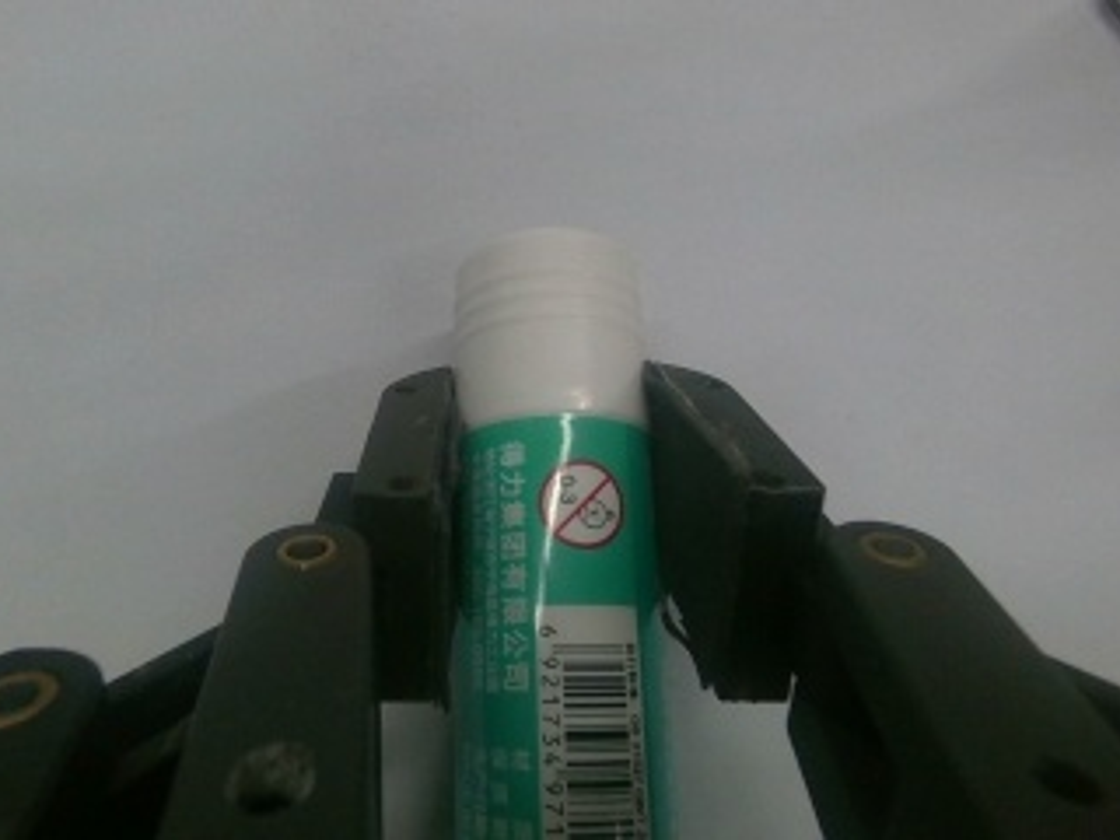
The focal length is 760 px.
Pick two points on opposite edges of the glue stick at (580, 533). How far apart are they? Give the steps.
Real size ≈ 2.2 cm
Endpoints: (463, 536), (652, 532)
Size in the image = sqrt((652 - 463)^2 + (536 - 532)^2) = 189 px
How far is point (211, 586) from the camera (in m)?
0.106
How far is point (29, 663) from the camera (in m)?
0.061
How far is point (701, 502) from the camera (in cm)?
8.1
